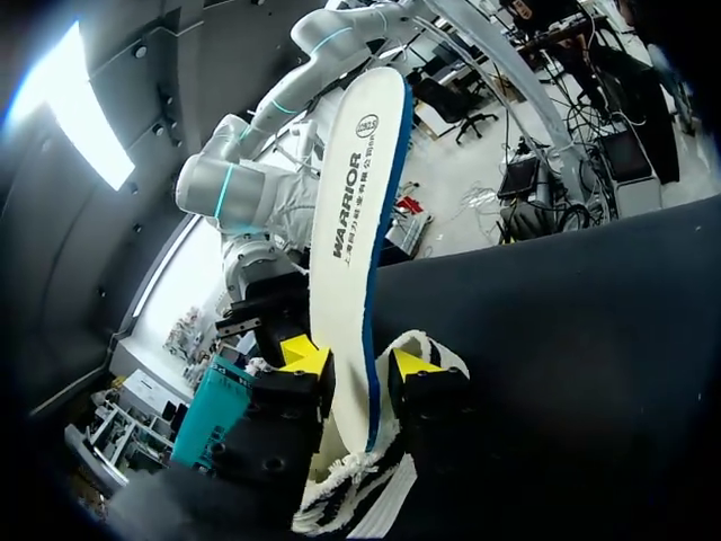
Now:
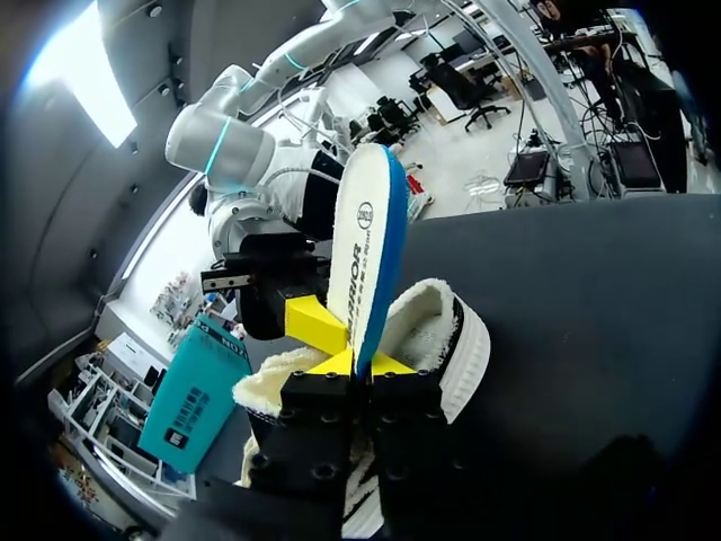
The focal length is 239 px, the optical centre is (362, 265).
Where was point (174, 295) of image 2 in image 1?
[186, 331]
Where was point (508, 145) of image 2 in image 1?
[498, 155]
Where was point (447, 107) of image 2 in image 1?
[436, 122]
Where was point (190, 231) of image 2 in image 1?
[198, 266]
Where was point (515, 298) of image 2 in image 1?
[488, 341]
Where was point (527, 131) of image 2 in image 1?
[515, 139]
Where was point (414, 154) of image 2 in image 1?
[409, 173]
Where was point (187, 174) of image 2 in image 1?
[189, 211]
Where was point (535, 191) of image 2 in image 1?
[529, 200]
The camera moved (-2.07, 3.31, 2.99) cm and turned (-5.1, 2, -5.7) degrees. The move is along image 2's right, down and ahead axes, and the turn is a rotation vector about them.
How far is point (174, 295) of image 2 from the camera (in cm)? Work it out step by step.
Match in image 1: (186, 331)
Lens distortion: too large to triangulate
Depth by eye ≈ 335.0 cm
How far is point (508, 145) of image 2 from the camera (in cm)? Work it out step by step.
Match in image 1: (498, 155)
Lens distortion: too large to triangulate
Depth by eye ≈ 169.3 cm
